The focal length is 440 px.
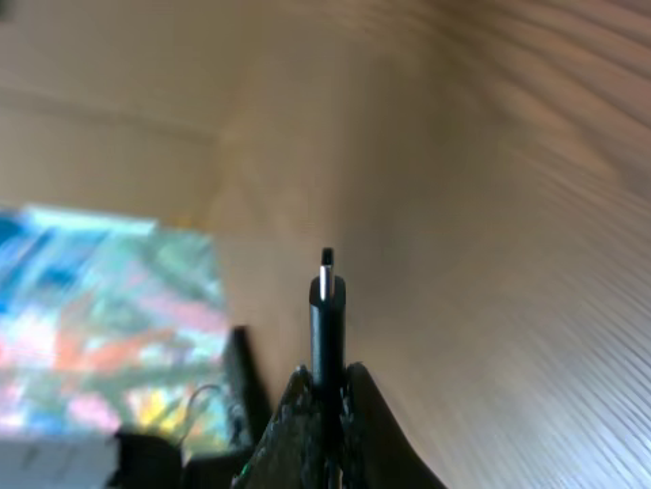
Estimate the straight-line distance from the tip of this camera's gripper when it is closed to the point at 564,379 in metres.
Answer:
0.15

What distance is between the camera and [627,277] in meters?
0.18

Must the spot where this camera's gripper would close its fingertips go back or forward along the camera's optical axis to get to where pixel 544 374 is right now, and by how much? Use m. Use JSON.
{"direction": "forward", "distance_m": 0.109}

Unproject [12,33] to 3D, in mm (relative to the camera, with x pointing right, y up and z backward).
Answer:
(-450, 303, -617)

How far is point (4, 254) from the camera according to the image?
0.84 meters

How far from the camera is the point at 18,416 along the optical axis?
105.6cm

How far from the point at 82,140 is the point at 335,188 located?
54.9 centimetres

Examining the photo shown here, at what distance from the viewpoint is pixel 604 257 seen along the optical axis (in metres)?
0.18

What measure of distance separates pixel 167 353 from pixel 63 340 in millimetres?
236

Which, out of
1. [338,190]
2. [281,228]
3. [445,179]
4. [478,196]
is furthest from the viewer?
[281,228]

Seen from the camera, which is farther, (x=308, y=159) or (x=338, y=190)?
(x=308, y=159)

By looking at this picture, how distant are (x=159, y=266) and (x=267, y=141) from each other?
19.13 inches

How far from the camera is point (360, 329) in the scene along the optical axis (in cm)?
34.9

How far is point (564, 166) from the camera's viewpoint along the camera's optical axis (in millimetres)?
205

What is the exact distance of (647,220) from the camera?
17.2 cm

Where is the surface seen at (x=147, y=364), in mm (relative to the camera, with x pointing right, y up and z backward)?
(-448, -302, -1094)

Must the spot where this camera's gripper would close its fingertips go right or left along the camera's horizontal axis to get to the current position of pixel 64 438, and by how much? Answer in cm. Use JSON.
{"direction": "left", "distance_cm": 22.7}

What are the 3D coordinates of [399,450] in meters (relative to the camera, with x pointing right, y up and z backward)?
(0.011, -0.030, -0.064)

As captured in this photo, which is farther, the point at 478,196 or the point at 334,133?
the point at 334,133

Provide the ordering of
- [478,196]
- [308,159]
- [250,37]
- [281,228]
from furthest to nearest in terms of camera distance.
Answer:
[250,37], [281,228], [308,159], [478,196]

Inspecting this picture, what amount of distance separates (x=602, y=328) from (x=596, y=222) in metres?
0.04

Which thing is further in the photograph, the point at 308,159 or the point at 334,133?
the point at 308,159

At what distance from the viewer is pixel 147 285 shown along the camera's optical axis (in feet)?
3.19

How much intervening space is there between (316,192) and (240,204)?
0.28 meters

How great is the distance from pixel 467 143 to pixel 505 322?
107 mm

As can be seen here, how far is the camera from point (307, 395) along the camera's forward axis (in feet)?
0.27

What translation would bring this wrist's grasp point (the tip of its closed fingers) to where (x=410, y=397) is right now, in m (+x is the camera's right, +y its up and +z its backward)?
(0.057, -0.065, -0.192)
